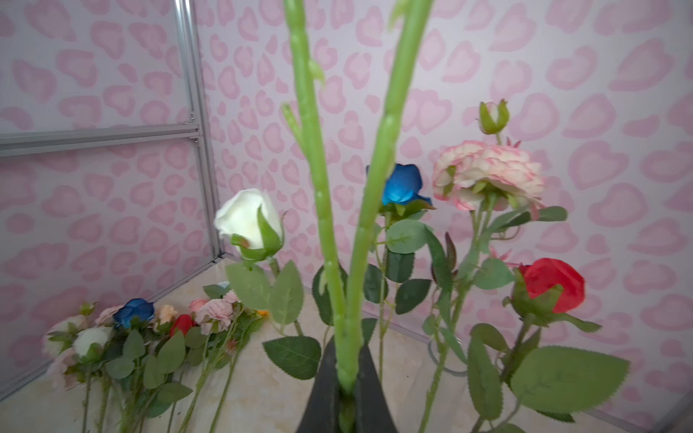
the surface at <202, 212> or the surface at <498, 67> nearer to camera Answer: surface at <498, 67>
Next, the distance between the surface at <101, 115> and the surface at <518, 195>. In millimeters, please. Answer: 761
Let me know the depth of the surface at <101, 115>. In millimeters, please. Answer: 518
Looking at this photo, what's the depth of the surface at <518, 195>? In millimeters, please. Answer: 197
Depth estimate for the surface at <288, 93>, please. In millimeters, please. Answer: 584
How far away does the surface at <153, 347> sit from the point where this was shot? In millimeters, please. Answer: 498
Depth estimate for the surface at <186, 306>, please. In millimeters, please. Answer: 637
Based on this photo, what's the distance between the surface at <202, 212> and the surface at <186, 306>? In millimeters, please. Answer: 293
